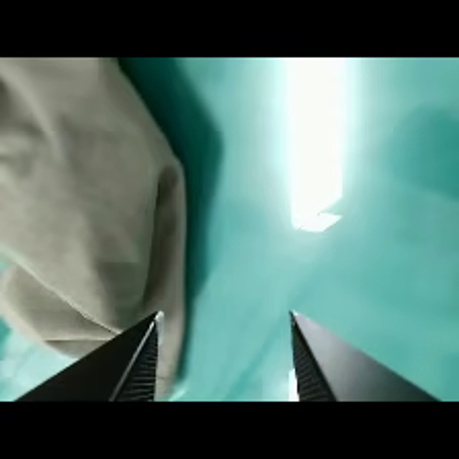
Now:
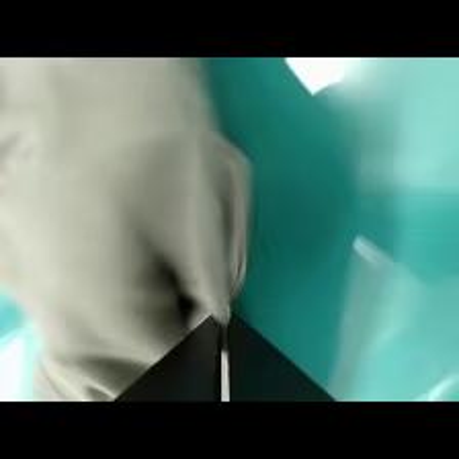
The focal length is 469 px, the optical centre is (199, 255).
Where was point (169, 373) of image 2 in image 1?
on the gripper
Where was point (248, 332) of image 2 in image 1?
on the gripper
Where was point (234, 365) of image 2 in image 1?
on the gripper
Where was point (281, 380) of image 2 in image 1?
on the gripper
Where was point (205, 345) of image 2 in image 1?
on the gripper
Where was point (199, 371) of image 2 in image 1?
on the gripper
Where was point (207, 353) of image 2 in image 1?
on the gripper
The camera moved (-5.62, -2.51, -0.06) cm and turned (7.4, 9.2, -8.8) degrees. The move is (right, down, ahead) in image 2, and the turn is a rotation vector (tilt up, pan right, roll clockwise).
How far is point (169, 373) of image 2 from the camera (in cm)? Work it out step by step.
In image 1: it moves with the camera, so can't triangulate
Estimated depth: about 11.7 cm
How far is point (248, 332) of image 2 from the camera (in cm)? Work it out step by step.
In image 1: it moves with the camera, so can't triangulate
Estimated depth: about 14.4 cm
